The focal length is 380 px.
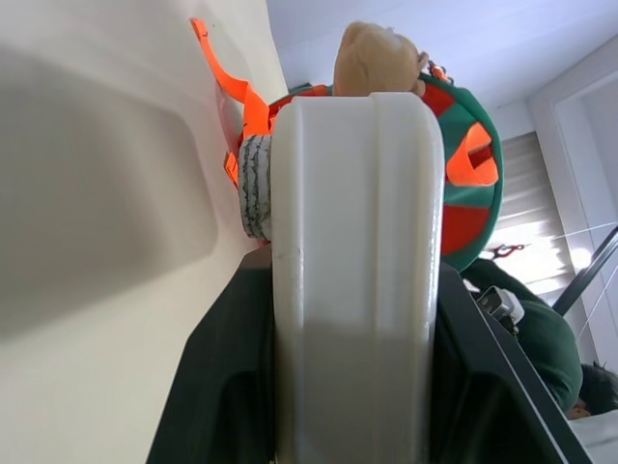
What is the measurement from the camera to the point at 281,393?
63 millimetres

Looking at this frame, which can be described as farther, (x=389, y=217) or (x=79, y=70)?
(x=79, y=70)

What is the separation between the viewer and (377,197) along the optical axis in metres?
0.063

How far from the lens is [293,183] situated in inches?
2.51

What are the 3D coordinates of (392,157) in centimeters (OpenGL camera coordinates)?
(1.4, 1.3, -6.3)

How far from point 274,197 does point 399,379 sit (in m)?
0.036

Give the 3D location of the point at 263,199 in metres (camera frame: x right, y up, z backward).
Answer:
(-0.008, 0.006, -0.070)

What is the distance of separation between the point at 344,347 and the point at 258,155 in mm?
38

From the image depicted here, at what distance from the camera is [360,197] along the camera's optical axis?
0.064 meters

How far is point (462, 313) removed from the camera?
0.211 ft

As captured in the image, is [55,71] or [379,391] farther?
[55,71]

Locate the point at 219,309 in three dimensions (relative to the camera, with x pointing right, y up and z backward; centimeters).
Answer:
(-1.5, -1.3, -6.5)

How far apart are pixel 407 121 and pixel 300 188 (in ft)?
0.069

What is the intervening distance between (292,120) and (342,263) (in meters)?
0.026

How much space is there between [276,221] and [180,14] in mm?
255

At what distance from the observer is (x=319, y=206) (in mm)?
63

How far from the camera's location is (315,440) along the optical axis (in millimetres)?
62

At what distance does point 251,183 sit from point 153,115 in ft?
0.505

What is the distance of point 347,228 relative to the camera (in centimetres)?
6.3

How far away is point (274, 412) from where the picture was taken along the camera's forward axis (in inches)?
2.46
